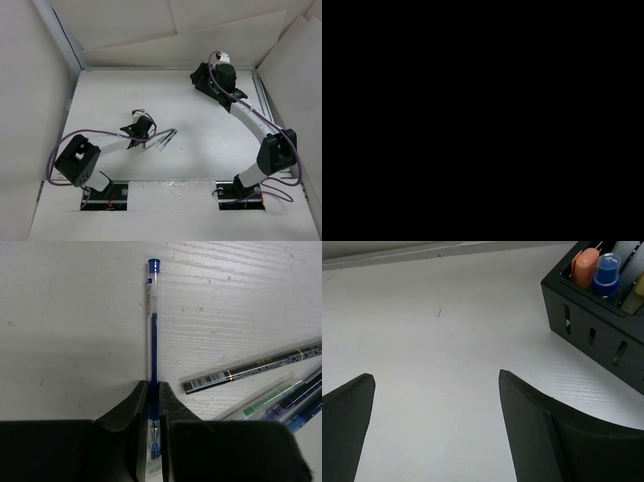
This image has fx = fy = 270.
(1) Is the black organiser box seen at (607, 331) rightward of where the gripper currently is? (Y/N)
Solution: Y.
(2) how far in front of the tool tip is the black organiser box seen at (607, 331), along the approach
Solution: 8.2 cm.
